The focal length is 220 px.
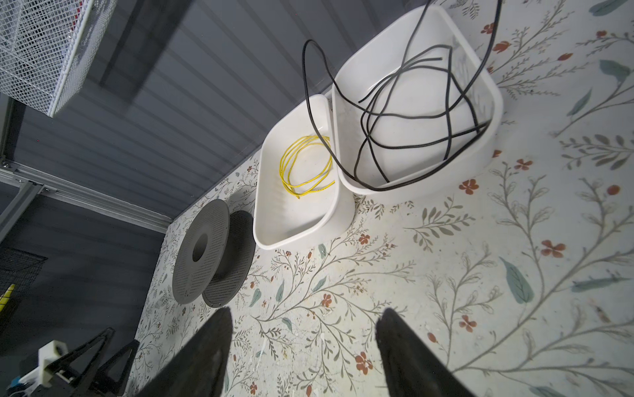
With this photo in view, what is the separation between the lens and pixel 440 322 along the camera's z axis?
8.13 inches

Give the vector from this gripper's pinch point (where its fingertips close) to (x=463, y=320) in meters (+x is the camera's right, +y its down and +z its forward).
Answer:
(0.141, 0.055, 0.102)

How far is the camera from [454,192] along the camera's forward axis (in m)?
0.24

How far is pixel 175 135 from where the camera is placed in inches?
23.83

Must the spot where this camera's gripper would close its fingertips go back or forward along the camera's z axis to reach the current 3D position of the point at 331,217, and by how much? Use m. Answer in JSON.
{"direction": "forward", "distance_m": 0.168}

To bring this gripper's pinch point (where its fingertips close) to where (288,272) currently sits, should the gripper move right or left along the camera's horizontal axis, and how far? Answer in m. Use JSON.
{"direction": "left", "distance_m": 0.027}

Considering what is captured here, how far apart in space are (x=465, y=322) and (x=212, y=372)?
8.45 inches

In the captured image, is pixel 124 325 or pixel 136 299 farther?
pixel 136 299

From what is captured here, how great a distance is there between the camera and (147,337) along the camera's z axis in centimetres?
60.0

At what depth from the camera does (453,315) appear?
7.95 inches

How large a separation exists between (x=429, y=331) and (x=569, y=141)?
7.99 inches

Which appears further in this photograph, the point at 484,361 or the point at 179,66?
the point at 179,66

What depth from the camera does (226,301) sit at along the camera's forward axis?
0.43 metres

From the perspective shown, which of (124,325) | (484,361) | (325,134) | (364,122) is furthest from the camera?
(124,325)

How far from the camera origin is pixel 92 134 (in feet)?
1.90

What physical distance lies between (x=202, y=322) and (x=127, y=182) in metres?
0.54

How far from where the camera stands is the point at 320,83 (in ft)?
1.72

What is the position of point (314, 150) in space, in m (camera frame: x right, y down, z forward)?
(0.017, -0.078, 0.431)

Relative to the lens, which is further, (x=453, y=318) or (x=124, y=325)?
(x=124, y=325)

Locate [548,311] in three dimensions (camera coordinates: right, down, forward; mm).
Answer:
(183, 83, 167)

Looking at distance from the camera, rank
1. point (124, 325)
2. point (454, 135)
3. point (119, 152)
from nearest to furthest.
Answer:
point (454, 135) < point (119, 152) < point (124, 325)

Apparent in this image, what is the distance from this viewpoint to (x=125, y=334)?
2.240ft

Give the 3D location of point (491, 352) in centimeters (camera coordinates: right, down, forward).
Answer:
(15.0, 12.0, 17.8)

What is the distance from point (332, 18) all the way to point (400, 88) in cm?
20.3

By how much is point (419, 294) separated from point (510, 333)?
2.72 inches

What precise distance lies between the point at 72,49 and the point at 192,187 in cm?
49.1

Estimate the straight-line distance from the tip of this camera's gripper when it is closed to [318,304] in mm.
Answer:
223
